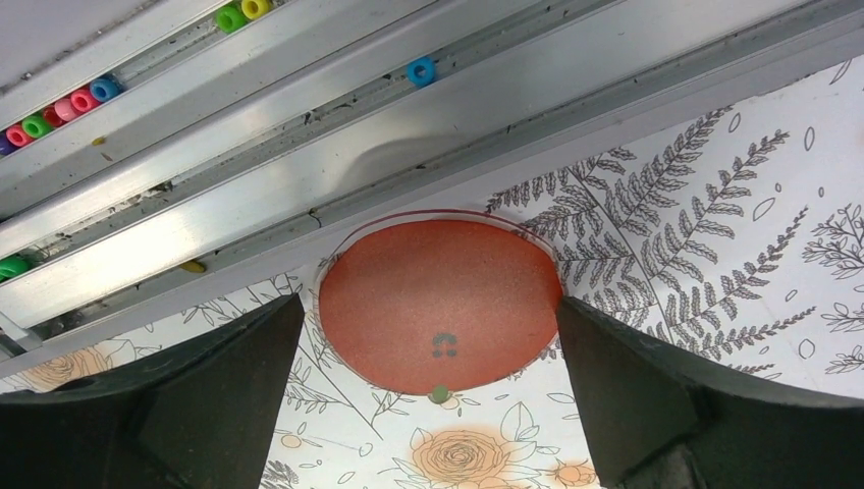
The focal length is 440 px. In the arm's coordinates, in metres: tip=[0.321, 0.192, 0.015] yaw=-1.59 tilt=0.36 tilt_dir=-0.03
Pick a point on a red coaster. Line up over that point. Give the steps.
Red coaster: pixel (439, 297)
Going straight down, the gripper lands at: (427, 299)
Offset right in the image: about 0.005 m
Offset up in the image: about 0.001 m
Image right, in the arm's axes = (cos(yaw), sin(yaw)) = (cos(-1.59), sin(-1.59)) = (-0.019, -1.000)
Image up, in the arm's axes = (-sin(yaw), cos(yaw)) = (1.000, -0.019)
Move = offset right * image right + offset up * image up = 0.005 * (-0.019, -1.000) + 0.001 * (1.000, -0.019) = (0.001, -0.005) m
New position = tip + move = (0.321, 0.192) + (0.001, -0.005) = (0.322, 0.187) m
Length of the move = sqrt(0.001^2 + (-0.005)^2) = 0.005 m
Already lined up (within 0.02 m)? 0.005 < 0.02, so yes
